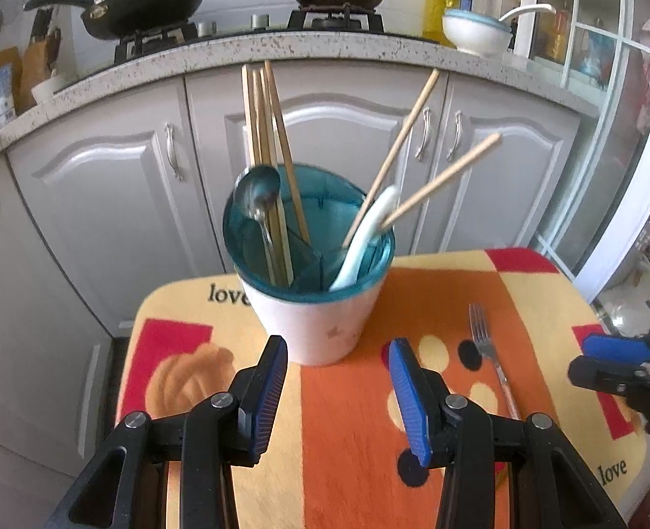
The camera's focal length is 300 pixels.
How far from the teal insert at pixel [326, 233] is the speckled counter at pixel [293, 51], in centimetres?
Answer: 30.5 centimetres
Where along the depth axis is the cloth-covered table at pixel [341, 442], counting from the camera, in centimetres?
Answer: 21.8 centimetres
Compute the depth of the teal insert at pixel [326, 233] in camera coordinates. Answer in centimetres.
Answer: 26.6 centimetres
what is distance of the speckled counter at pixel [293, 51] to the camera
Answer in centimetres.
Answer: 35.6 centimetres
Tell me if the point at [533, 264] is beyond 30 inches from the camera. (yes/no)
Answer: no
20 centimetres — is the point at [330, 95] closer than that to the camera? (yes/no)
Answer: no
